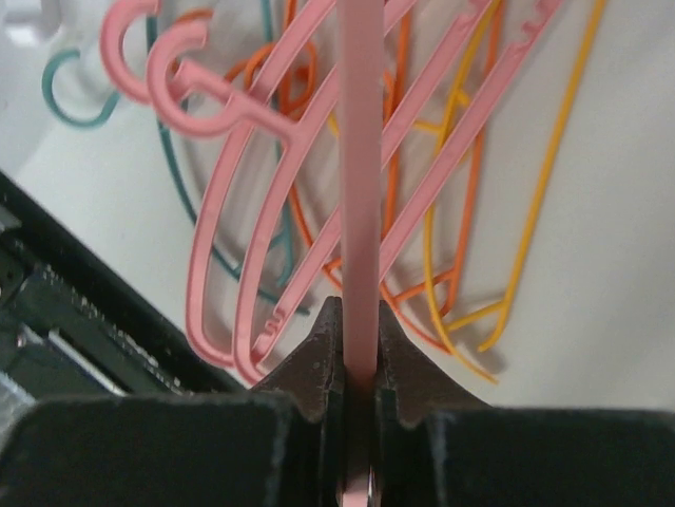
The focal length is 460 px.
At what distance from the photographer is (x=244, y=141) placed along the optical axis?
0.350 m

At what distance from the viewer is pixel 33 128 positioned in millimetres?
401

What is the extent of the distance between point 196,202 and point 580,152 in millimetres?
317

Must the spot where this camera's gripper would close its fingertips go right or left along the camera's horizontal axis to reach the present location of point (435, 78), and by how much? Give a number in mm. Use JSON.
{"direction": "right", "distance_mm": 62}

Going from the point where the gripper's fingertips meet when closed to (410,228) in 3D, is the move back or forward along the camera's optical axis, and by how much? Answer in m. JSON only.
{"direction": "forward", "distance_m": 0.201}

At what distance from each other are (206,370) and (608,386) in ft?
1.195

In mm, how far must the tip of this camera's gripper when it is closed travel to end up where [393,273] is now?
237

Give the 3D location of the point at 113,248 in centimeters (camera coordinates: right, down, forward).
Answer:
(-19.9, -0.4, 41.5)

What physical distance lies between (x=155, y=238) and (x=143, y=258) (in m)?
0.022

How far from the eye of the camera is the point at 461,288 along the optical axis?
0.381 meters

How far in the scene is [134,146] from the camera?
1.286ft

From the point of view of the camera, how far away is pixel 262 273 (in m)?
0.401

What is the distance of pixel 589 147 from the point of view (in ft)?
1.128

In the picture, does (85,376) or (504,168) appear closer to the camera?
(504,168)

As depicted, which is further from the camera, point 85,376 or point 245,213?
point 85,376

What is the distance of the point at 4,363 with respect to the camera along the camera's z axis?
0.450 meters

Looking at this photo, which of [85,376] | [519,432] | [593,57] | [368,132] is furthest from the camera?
[85,376]

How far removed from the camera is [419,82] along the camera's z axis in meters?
0.323

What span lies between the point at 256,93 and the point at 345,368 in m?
0.292

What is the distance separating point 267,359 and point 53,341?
204 millimetres

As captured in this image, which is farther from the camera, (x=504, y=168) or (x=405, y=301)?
(x=405, y=301)

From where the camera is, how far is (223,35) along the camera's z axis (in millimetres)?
364

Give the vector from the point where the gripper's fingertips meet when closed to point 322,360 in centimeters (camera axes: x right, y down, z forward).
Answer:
(-1.1, 0.5, -5.6)

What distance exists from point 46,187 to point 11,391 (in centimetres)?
20.7

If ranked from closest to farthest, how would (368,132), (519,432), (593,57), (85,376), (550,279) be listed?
1. (519,432)
2. (368,132)
3. (593,57)
4. (550,279)
5. (85,376)

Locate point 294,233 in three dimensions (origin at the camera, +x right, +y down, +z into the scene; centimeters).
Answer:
(-3.5, -1.6, 38.6)

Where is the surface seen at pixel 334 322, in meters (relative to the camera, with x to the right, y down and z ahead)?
(-0.001, 0.018, 0.116)
